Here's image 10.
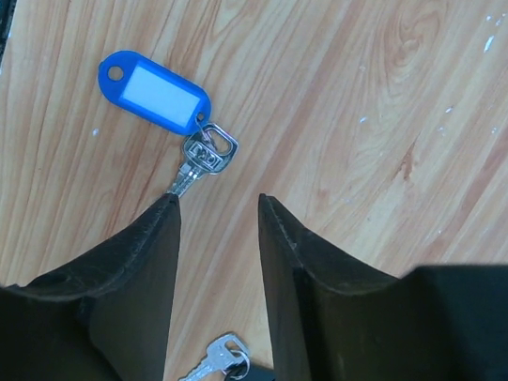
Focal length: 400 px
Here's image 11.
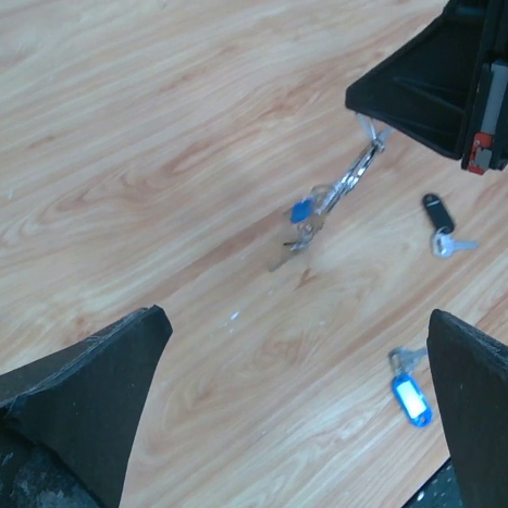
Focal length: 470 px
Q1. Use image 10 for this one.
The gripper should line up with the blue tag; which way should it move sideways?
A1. Left.

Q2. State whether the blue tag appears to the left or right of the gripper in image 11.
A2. Right.

